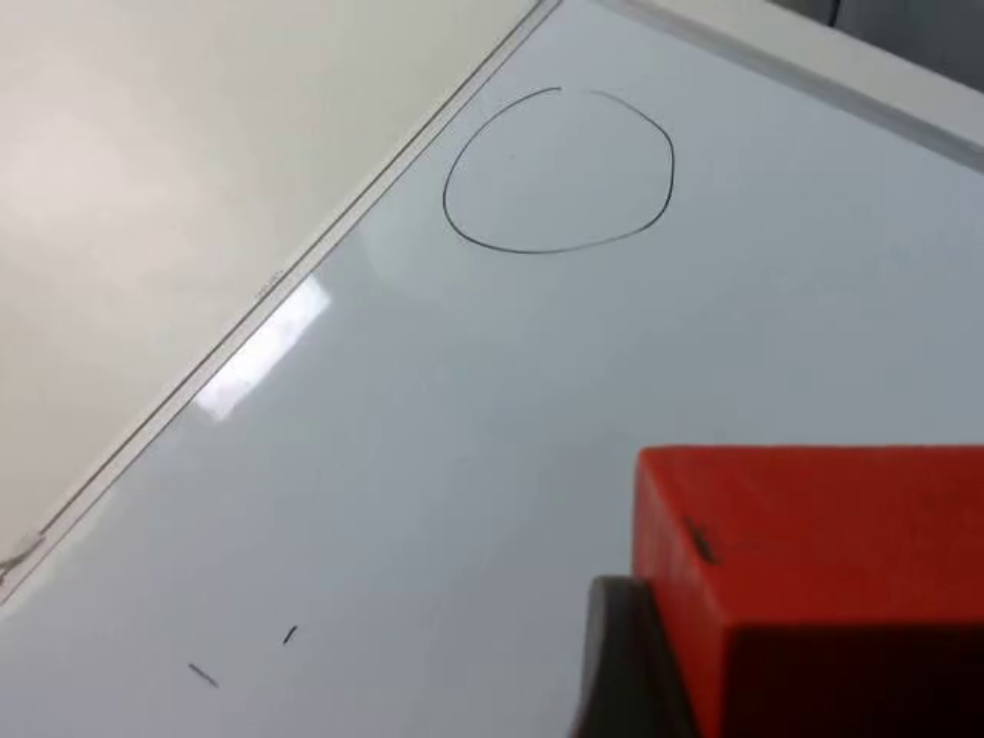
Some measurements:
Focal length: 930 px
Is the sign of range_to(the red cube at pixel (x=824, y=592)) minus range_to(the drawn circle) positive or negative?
negative
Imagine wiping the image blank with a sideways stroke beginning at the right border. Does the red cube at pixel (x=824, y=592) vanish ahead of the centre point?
yes
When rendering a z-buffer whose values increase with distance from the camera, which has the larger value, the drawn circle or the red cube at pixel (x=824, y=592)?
the drawn circle
